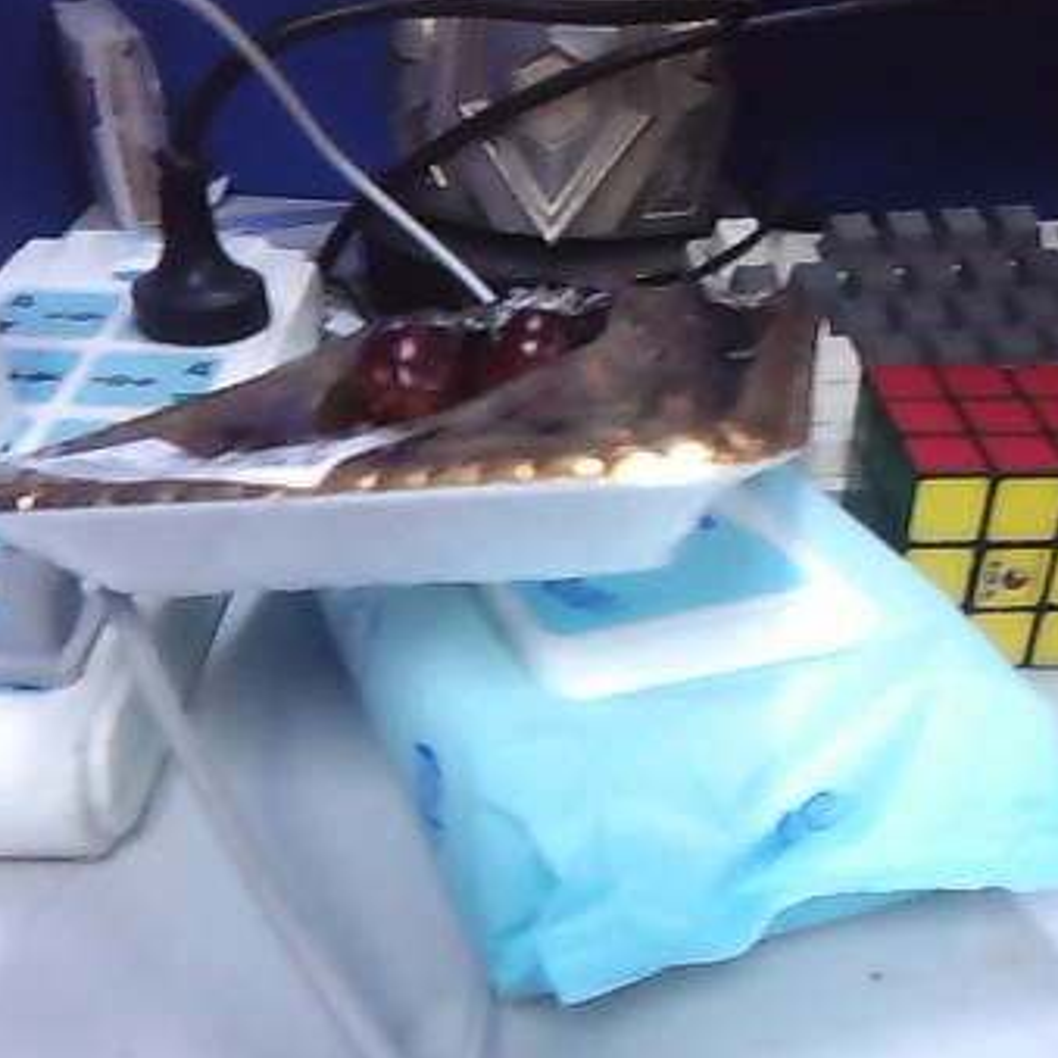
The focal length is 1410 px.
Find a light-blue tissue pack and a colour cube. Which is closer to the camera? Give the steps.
Light-blue tissue pack: at (641, 834), depth: about 24.5 cm
Colour cube: at (1000, 475), depth: about 31.7 cm
Compare the depths: 24.5 < 31.7
Closer to the camera: light-blue tissue pack
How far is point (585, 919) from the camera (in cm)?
24.0
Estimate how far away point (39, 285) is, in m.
0.448
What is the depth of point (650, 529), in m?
0.223
